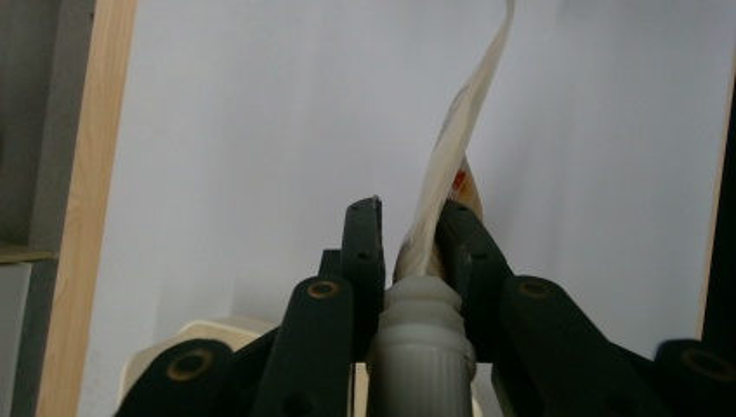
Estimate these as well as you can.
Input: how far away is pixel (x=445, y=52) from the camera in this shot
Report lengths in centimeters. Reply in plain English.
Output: Measured from the camera, pixel (x=445, y=52) is 28 centimeters away.
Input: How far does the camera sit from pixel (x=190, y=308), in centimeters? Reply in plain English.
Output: The estimated depth of pixel (x=190, y=308) from the camera is 34 centimeters.
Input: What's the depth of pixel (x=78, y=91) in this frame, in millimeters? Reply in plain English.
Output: Pixel (x=78, y=91) has a depth from the camera of 1195 millimeters.
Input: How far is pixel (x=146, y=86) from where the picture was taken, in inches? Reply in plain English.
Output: From where the picture was taken, pixel (x=146, y=86) is about 14 inches away.
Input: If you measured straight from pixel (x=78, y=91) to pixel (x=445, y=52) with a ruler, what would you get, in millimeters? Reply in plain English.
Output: The Euclidean distance from pixel (x=78, y=91) to pixel (x=445, y=52) measures 1369 millimeters.
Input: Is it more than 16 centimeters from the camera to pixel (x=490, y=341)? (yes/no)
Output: No
